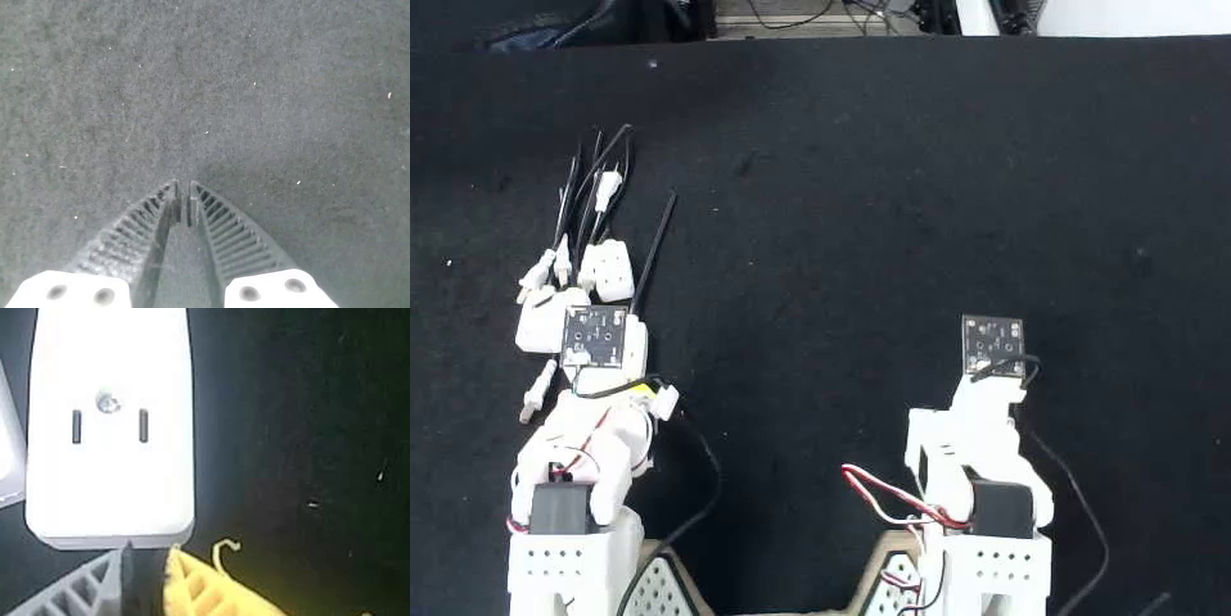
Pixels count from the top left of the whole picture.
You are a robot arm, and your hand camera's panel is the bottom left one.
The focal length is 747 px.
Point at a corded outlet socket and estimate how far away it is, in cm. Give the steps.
Position in the image: (109, 419)
Opposite edges: (30, 401), (192, 401)
Apparent size = 192 − 30 = 162 px
Physical size ≈ 3.0 cm
Depth = focal length × physical size / apparent size = 747 × 3.0 / 162 = 13.8 cm
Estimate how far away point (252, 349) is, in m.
0.17
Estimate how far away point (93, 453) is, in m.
0.14
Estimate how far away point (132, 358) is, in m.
0.14
